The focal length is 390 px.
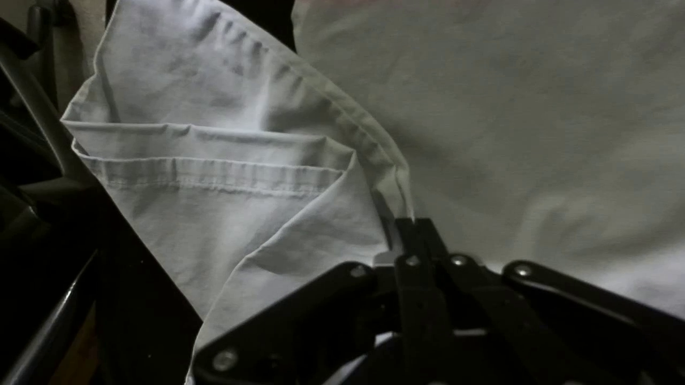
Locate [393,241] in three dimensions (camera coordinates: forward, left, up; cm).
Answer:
(17.9, -2.2, -2.2)

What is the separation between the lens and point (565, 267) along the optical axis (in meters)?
0.217

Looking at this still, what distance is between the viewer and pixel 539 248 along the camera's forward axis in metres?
0.216

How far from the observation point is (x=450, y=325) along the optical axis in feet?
0.298

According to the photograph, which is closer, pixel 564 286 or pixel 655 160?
pixel 564 286

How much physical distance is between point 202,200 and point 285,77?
79 millimetres

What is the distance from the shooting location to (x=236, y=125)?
0.201 metres

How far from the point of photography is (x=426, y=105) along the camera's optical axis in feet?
0.656

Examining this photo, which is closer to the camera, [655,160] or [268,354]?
[268,354]

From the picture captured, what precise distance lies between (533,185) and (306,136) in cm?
12.3

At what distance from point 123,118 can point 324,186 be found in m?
0.109

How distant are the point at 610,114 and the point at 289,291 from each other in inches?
7.37

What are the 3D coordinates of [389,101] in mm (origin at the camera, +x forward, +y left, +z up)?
(199, -22, 47)

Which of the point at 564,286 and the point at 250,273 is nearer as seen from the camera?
the point at 564,286

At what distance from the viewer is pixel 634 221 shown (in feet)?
0.691

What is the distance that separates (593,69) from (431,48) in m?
0.081

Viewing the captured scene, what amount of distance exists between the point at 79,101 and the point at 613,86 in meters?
0.265

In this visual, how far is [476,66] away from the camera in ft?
0.638

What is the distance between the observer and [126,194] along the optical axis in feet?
0.675

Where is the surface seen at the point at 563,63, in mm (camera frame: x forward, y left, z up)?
(193, -107, 64)

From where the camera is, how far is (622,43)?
7.47 inches
